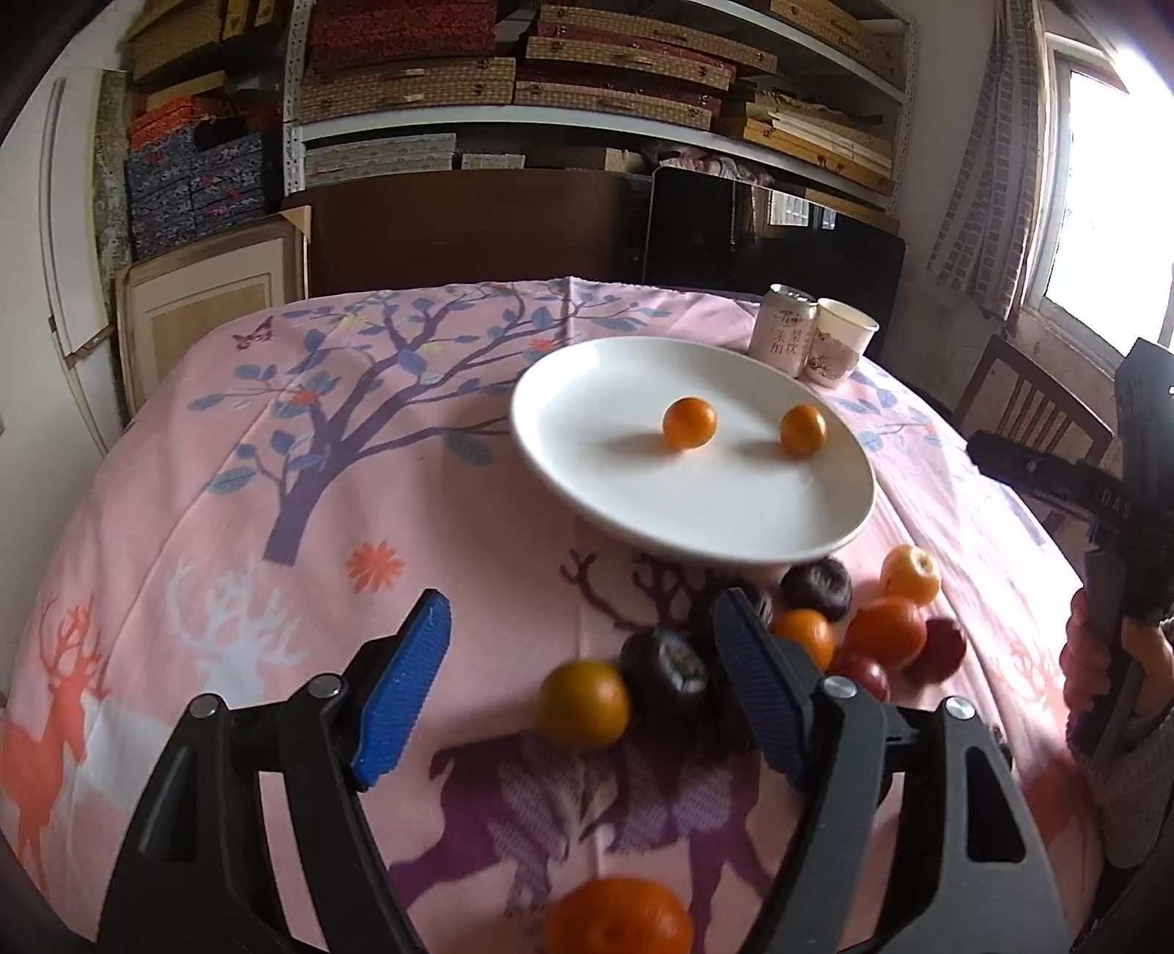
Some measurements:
Vertical direction in the photo, the small oval orange fruit @ 690,419 to the dark brown fruit @ 821,584: down.
the depth move for the round orange @ 808,627 to reach the small oval orange fruit @ 690,419, relative to the camera, is farther
Vertical direction of the small oval orange fruit @ 690,419 from the round orange @ 808,627 in the frame: up
As the camera sees it, getting the small oval orange fruit @ 690,419 to the white plate @ 739,501 takes a move of 3 centimetres to the right, 5 centimetres down and 1 centimetre back.
